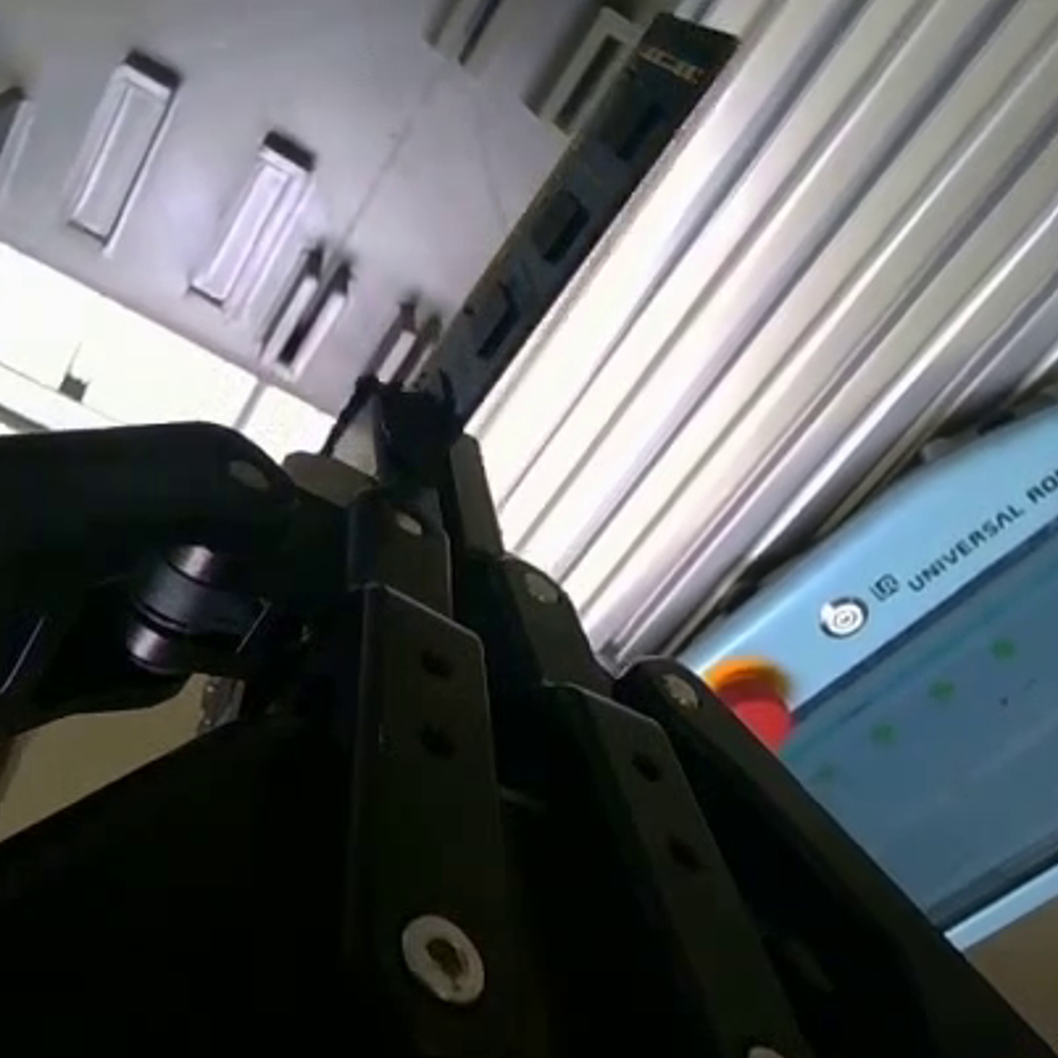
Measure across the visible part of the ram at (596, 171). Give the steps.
True size ≈ 5.9 cm
Opposite edges: (448, 377), (701, 27)
Apparent size = √((701 - 448)² + (377 - 27)²) = 432 px
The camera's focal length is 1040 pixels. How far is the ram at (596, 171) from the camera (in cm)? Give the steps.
Depth = focal length × true size / apparent size = 1040 × 5.9 / 432 = 14.2 cm
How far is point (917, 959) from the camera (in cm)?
8.4
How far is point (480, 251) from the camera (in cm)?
34.4
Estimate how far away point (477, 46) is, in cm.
30.9
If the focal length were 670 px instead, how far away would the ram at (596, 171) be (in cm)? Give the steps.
Depth = focal length × true size / apparent size = 670 × 5.9 / 432 = 9.2 cm
